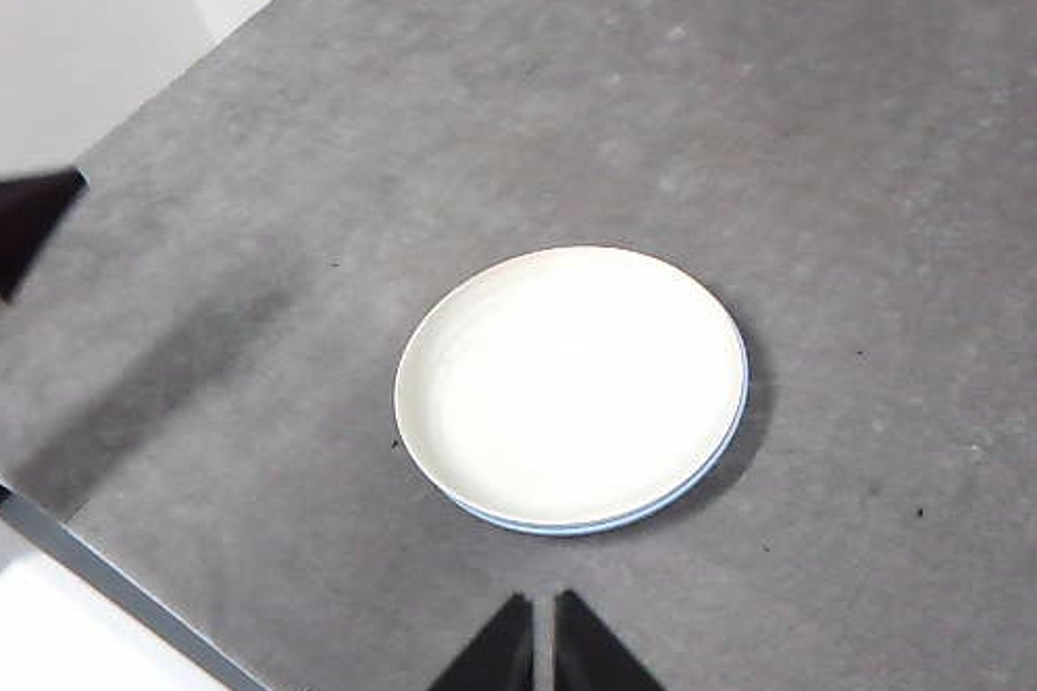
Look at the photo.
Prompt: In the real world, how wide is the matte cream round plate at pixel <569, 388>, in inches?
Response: 8

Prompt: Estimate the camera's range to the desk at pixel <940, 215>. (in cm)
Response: 58

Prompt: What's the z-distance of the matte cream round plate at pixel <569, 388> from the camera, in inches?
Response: 22

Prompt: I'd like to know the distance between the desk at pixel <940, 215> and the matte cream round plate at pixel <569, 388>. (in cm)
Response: 26

